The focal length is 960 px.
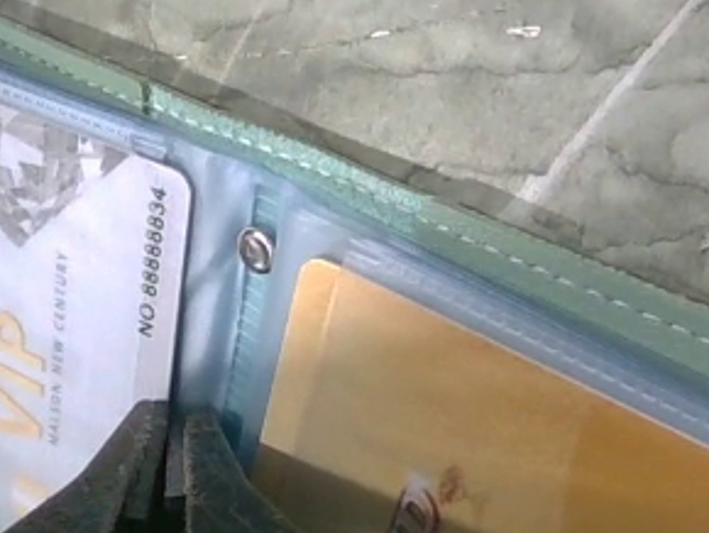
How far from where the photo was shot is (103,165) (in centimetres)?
13.3

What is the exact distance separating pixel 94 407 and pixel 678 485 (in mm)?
90

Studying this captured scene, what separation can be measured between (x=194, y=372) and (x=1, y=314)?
0.04 metres

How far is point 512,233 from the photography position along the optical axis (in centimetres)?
11.4

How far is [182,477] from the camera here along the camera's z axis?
11.2cm

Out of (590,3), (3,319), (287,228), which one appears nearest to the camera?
(590,3)

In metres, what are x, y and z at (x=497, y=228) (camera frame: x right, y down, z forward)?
(0.016, -0.004, 0.115)

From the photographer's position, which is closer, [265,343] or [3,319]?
[265,343]

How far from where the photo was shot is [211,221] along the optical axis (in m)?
0.13

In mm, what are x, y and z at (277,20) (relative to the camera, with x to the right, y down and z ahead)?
(-10, -31, 123)

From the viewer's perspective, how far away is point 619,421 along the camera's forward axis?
0.346ft

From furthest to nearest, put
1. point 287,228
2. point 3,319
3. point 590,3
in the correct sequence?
point 3,319 → point 287,228 → point 590,3

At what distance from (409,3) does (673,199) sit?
36mm

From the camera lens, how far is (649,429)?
0.342 ft

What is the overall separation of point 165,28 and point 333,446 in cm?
6.2

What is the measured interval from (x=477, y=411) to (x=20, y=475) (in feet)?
0.31

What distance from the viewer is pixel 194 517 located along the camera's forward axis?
0.312 feet

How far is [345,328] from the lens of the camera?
0.12m

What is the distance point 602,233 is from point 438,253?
1.8 centimetres

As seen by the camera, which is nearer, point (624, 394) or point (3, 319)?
point (624, 394)

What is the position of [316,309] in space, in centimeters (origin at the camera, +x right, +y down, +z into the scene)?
(-0.5, 0.5, 11.9)

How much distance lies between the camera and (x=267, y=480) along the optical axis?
13.0 centimetres

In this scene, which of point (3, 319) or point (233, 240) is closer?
point (233, 240)
